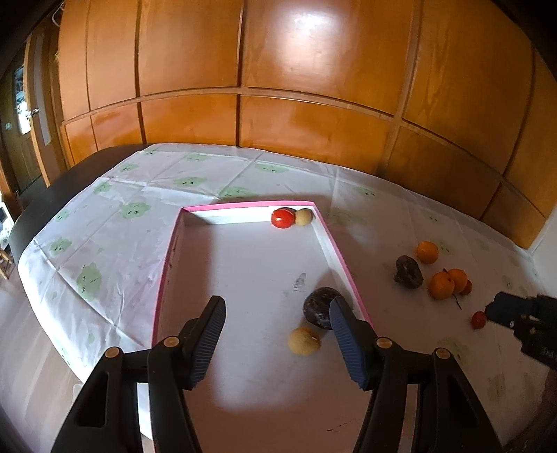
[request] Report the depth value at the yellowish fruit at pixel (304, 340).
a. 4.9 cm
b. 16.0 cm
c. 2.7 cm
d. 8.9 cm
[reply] b. 16.0 cm
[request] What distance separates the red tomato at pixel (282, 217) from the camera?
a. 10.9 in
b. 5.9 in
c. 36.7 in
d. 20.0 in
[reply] a. 10.9 in
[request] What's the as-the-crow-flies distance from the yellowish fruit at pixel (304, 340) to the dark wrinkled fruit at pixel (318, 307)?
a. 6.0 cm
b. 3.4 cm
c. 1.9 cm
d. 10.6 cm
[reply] b. 3.4 cm
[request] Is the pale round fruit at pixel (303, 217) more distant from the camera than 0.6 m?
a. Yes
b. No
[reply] b. No
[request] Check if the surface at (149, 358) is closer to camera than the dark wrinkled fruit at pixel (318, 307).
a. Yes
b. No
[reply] a. Yes
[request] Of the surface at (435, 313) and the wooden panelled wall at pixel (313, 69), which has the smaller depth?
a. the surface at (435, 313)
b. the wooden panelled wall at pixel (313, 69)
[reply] a. the surface at (435, 313)
